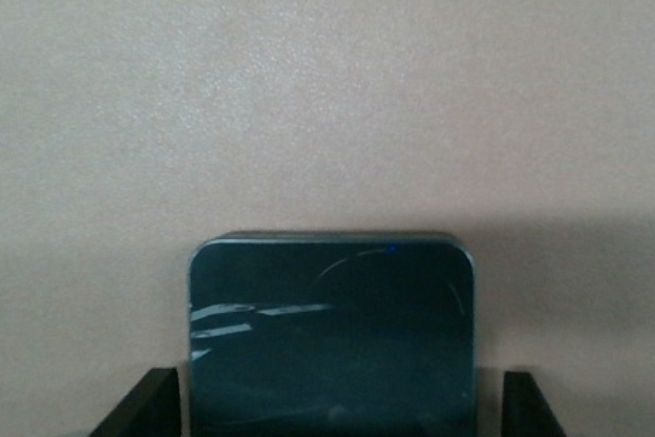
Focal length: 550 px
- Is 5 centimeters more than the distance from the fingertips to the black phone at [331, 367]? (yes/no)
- Yes
